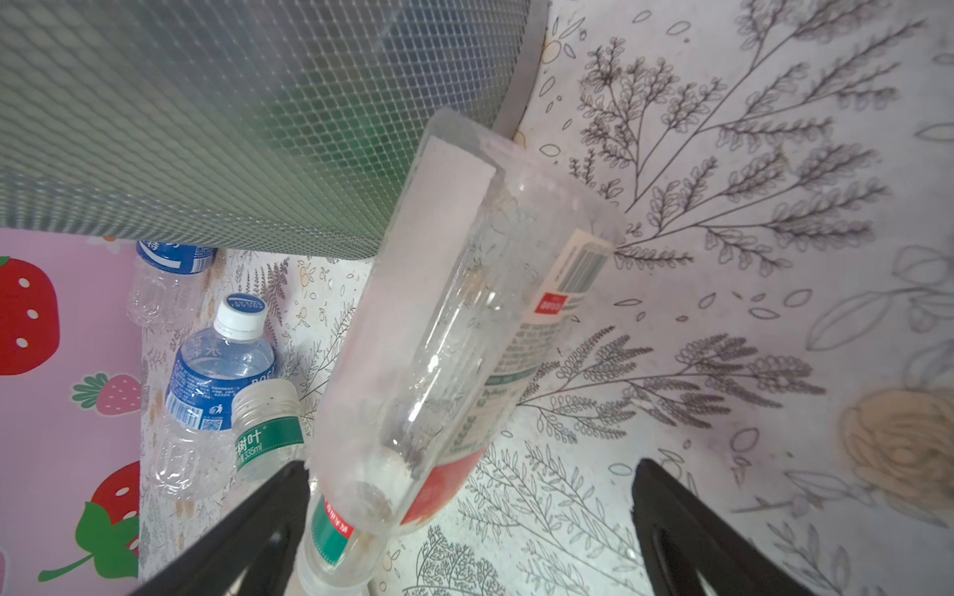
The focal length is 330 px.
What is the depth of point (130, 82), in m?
0.075
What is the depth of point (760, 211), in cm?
10.3
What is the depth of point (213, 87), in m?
0.084
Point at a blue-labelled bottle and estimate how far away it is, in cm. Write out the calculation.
Location: (223, 358)
Opposite edges: (169, 496), (253, 296)
Span in the image = √((253 − 169)² + (496 − 296)²) = 217 px
Physical span ≈ 16.4 cm
Distance from the camera = focal length × physical span / span in the image = 330 × 16.4 / 217 = 24.9 cm
